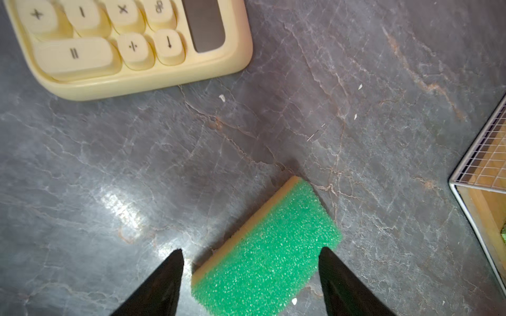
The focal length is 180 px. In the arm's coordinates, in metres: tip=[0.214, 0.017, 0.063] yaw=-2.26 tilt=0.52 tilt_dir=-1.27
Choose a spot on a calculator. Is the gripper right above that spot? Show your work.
Calculator: at (109, 54)
Going straight down, the gripper lands at: (228, 219)
Error right in the picture ≈ -0.071 m
Error up in the picture ≈ 0.103 m
Picture right, in the arm's axes = (cos(yaw), sin(yaw)) = (cos(-2.26), sin(-2.26)) = (-0.636, -0.772)
Picture up, in the arm's axes = (-sin(yaw), cos(yaw)) = (0.772, -0.636)
Move = error right · picture right + error up · picture up = -0.071 · (-0.636, -0.772) + 0.103 · (0.772, -0.636) = (0.125, -0.011) m
New position = tip + move = (0.214, 0.017) + (0.125, -0.011) = (0.339, 0.006) m
Length of the move = √(0.125² + (-0.011)²) = 0.125 m
Lined up (within 0.02 m)? 0.125 ≥ 0.02, so no
